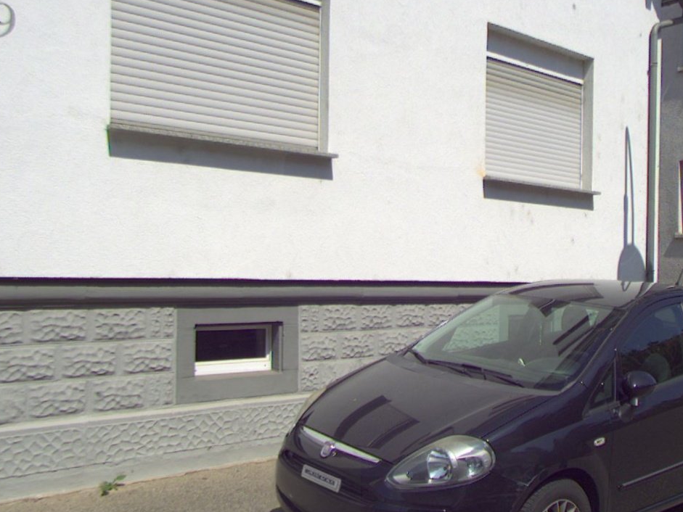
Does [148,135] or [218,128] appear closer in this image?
[148,135]

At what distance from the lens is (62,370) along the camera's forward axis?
16.0 ft

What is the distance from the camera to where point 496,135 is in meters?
7.28

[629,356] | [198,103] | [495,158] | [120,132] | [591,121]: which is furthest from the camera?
[591,121]

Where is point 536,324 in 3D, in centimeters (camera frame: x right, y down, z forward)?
(150, 51, 541)

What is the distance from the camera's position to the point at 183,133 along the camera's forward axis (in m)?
5.15

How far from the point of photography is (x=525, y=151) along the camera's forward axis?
7.53m

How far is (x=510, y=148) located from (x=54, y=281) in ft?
15.1

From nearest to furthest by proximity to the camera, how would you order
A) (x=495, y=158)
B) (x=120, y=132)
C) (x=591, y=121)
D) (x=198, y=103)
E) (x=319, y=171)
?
(x=120, y=132) < (x=198, y=103) < (x=319, y=171) < (x=495, y=158) < (x=591, y=121)

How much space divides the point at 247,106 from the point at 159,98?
0.70m

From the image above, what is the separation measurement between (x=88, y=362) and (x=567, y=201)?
204 inches

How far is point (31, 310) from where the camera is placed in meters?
4.77

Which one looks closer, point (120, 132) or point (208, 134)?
point (120, 132)

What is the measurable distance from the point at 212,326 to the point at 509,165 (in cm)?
354

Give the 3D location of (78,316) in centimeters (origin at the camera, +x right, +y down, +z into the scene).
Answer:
(-173, 39, 492)

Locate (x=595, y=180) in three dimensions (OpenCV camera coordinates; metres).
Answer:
(2.89, -0.83, 8.00)

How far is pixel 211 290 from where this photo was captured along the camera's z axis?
17.7 feet

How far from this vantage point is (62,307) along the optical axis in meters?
4.86

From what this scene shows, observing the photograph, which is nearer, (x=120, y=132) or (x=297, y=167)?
(x=120, y=132)

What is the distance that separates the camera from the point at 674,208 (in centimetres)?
1260

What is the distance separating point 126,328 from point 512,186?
13.2 feet

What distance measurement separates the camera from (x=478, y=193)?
22.8ft

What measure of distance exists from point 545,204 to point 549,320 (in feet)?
7.91
